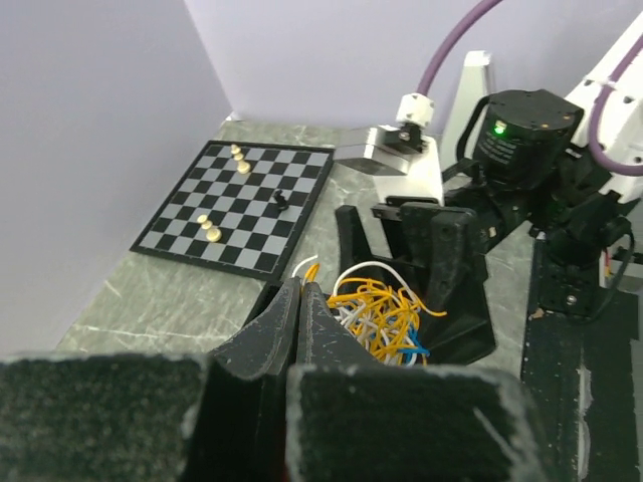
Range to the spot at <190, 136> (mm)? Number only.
864
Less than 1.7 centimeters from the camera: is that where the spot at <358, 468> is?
No
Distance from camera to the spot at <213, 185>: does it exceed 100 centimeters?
No
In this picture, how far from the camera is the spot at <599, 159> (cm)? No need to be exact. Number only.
30
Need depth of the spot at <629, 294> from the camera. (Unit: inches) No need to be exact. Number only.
20
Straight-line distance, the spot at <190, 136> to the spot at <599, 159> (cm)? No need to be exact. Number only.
77
